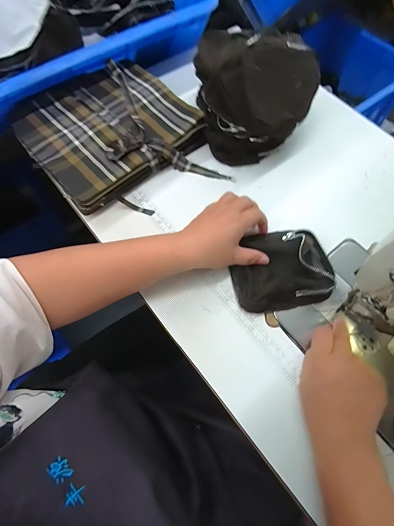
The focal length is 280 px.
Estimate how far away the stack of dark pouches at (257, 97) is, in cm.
45.5
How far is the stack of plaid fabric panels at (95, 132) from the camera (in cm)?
47.2
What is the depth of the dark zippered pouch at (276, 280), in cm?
38.6
